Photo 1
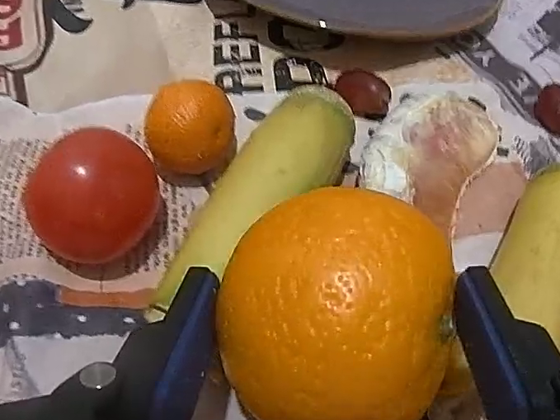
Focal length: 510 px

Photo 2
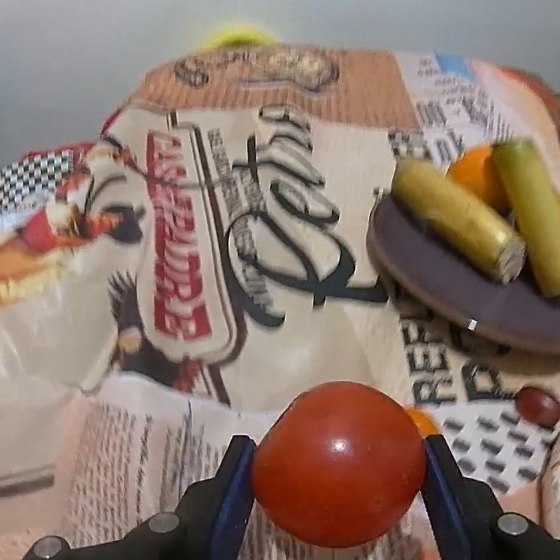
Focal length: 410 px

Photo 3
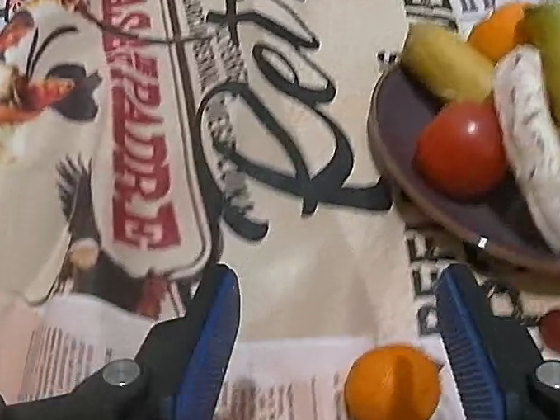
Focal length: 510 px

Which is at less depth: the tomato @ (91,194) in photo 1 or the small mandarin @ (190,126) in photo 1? tomato
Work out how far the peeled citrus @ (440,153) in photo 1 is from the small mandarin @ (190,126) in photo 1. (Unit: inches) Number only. 3.9
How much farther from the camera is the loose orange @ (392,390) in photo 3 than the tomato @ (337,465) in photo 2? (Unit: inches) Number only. 2.9
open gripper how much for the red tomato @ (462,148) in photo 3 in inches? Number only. 1.8
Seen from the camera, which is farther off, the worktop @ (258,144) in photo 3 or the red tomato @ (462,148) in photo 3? worktop
